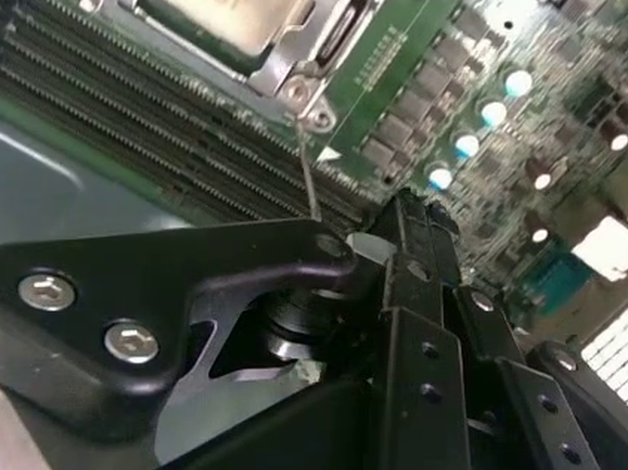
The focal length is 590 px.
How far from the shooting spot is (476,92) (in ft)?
0.643

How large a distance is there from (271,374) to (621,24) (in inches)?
6.25

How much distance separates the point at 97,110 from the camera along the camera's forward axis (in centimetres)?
21.0

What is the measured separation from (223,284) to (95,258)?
18 mm

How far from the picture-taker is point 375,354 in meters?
0.092

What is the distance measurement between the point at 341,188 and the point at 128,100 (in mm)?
78

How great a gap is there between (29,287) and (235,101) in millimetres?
143

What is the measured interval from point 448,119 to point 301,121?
0.166ft

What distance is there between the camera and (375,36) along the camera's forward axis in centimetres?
19.1

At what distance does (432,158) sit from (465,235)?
0.115 ft

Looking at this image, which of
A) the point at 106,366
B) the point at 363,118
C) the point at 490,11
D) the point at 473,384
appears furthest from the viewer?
the point at 363,118

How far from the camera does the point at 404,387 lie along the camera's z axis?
7.9 cm

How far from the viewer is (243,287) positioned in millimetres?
94

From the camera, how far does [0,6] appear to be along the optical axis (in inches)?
7.38

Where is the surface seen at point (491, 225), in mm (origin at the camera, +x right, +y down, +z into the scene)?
(68, -4, 220)

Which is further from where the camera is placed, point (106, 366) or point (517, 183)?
point (517, 183)

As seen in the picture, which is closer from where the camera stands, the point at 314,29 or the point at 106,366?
the point at 106,366

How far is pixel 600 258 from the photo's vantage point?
7.50 inches

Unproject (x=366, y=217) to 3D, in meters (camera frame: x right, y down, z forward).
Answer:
(0.020, -0.006, 0.221)

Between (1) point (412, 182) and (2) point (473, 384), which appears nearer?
(2) point (473, 384)

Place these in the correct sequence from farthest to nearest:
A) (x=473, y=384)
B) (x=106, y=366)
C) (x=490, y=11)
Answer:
(x=490, y=11), (x=473, y=384), (x=106, y=366)

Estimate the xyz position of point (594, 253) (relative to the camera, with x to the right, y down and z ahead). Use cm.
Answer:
(9.4, 0.6, 19.0)

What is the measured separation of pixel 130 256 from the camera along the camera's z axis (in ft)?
0.280
